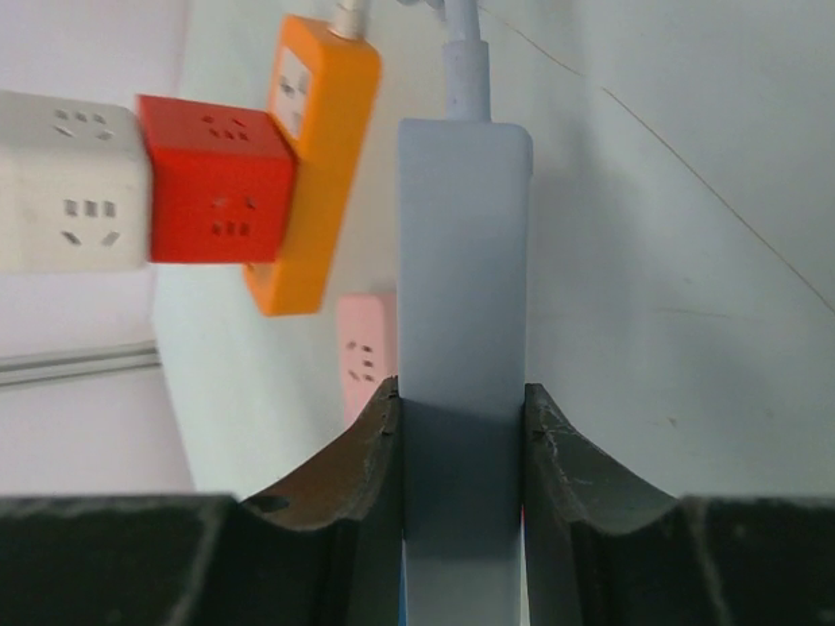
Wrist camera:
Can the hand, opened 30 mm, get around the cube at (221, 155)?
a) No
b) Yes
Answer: a)
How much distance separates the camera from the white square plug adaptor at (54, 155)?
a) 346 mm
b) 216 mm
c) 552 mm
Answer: b)
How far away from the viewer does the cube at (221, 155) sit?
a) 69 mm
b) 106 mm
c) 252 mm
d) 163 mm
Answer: c)
